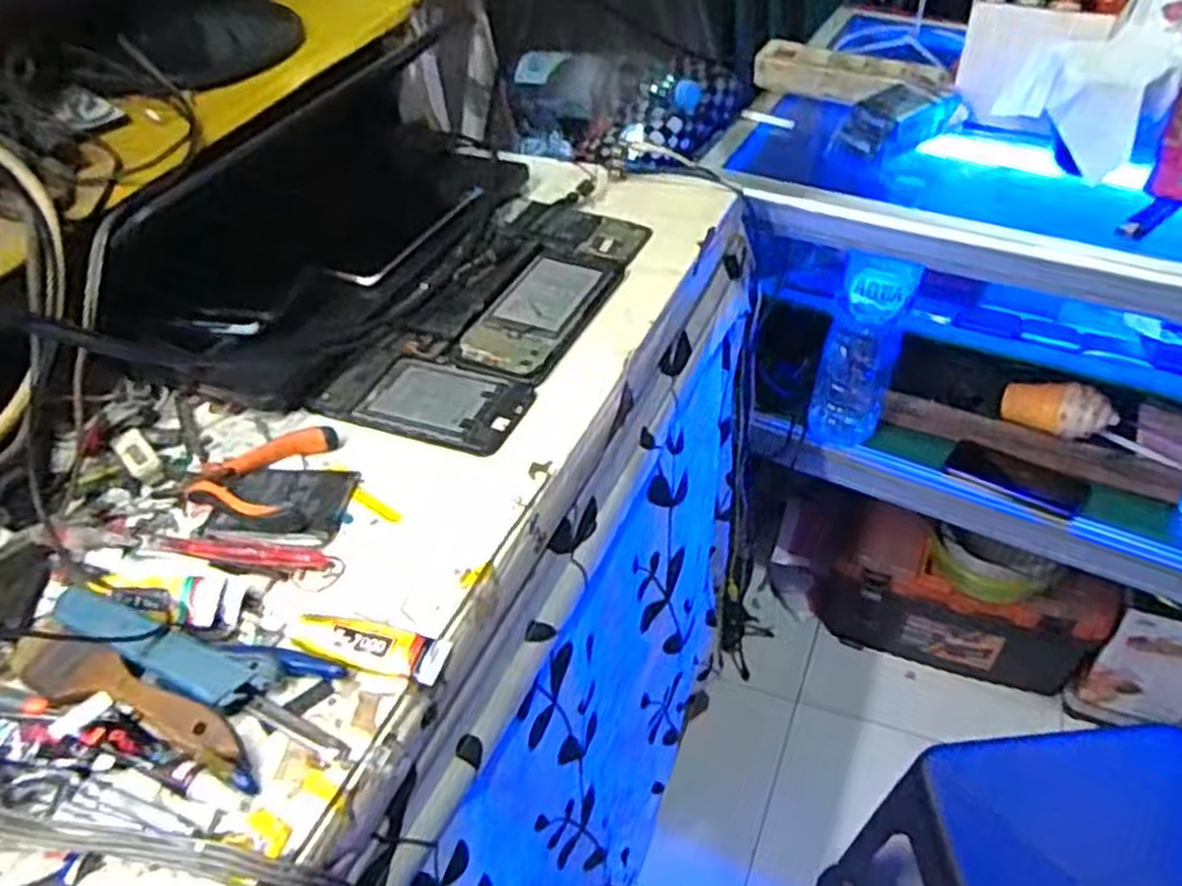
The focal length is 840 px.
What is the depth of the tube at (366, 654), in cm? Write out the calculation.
Edges: (285, 629), (445, 663)
Real size ≈ 9.0 cm
Apparent size = sqrt((445 - 285)^2 + (663 - 629)^2) = 164 px
Distance from the camera = focal length * real size / apparent size = 840 * 9.0 / 164 = 46.1 cm
